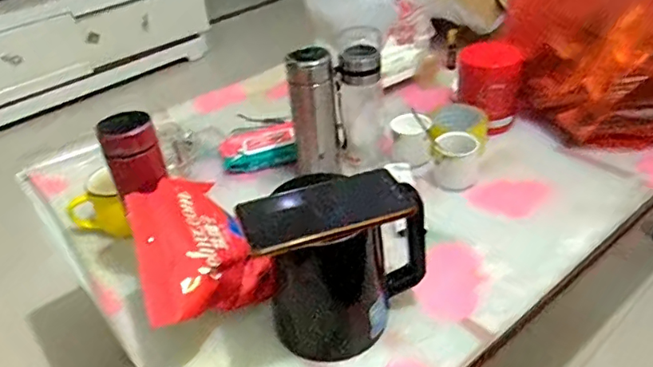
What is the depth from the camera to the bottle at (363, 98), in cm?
84.0
